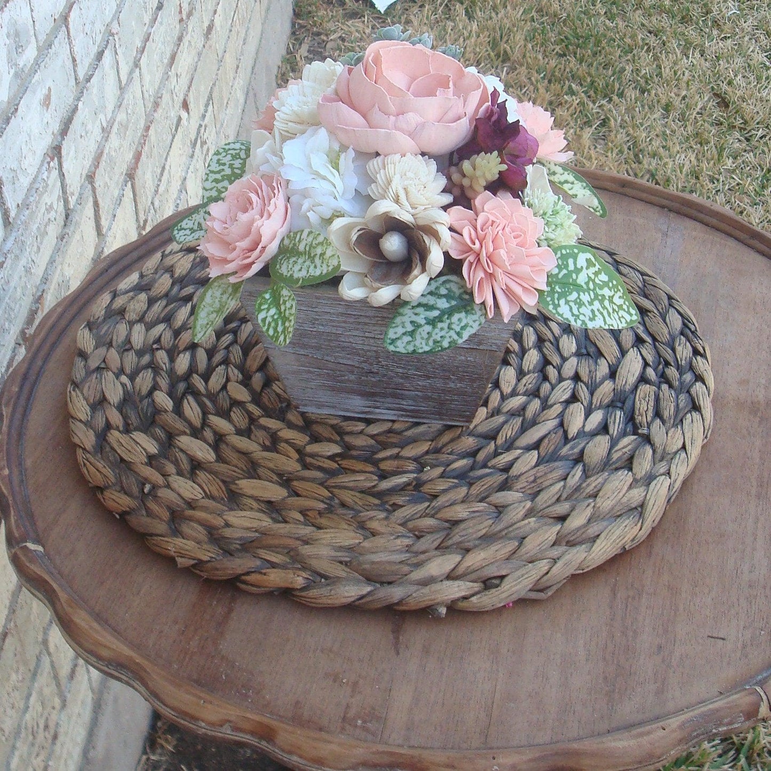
**Question:** Check whether the distance from the camera to the floral arrangement at pixel <403, 203> exceeds 20 in.
**Answer:** Yep.

**Question:** Given 17 in, is the woven seagrass placemat at pixel <387, 478> nearer the camera than that?
**Answer:** Nope.

**Question:** I'd like the distance from the camera to the spot at <596, 524>. (in inches) A rough figure will do.
**Answer:** 35 in.

**Question:** In this picture, how far from the camera is the blush pink rose at pixel <403, 102>? (in inches) A rough figure will do.
**Answer:** 33 in.

**Question:** How far is the woven seagrass placemat at pixel <387, 478> to the floral arrangement at pixel <403, 203>? (in inches) A rough figure will do.
**Answer:** 8 in.

